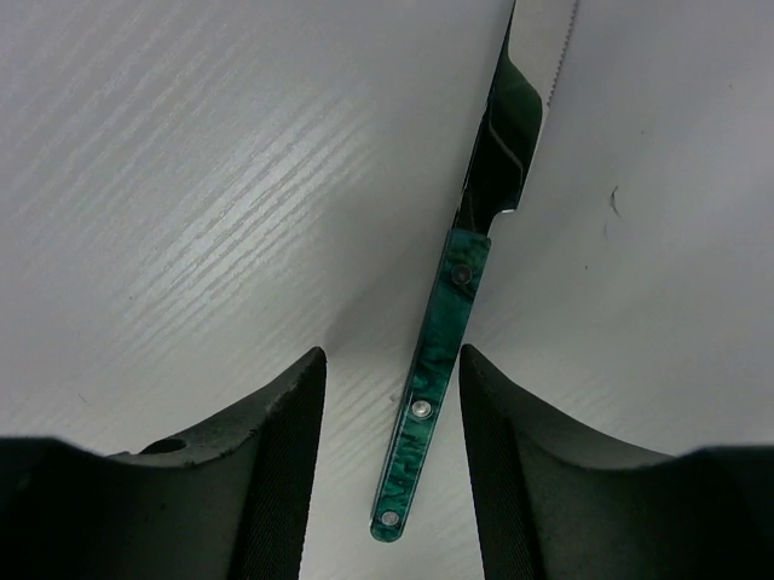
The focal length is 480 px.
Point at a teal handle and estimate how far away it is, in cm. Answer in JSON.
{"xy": [466, 250], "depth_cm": 14.0}
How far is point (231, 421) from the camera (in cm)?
8.7
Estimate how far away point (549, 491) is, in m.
0.060
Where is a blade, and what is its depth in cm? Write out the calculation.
Location: (541, 27)
Endpoints: (486, 104), (544, 122)
Span in pixels = √((544 − 486)² + (122 − 104)²) = 61 px
True span ≈ 1.7 cm
Depth = focal length × true span ÷ span in pixels = 480 × 1.7 ÷ 61 = 13.4 cm
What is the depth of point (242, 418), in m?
0.088
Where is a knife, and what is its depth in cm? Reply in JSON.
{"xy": [517, 102], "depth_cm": 12.7}
